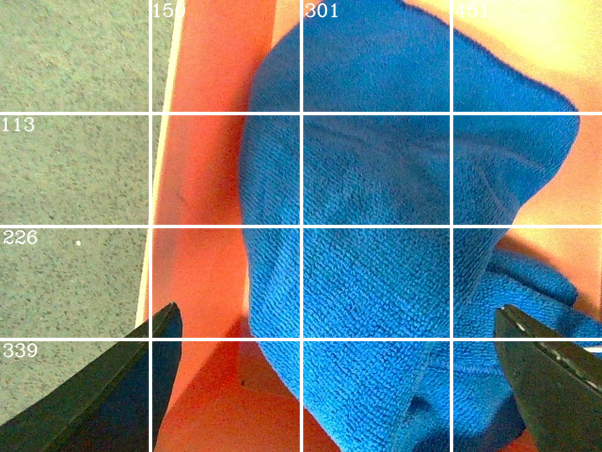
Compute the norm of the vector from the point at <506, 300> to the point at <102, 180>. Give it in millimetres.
314 mm
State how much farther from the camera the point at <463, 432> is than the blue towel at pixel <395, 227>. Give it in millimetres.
24 mm
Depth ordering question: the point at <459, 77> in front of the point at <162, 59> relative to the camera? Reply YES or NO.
YES
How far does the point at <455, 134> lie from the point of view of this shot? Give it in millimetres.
226 mm
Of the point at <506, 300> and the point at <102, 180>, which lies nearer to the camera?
The point at <506, 300>
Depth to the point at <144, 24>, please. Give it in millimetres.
322 mm
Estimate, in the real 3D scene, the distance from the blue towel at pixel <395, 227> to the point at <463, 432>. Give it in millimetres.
110 mm
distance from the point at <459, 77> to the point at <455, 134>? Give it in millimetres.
39 mm
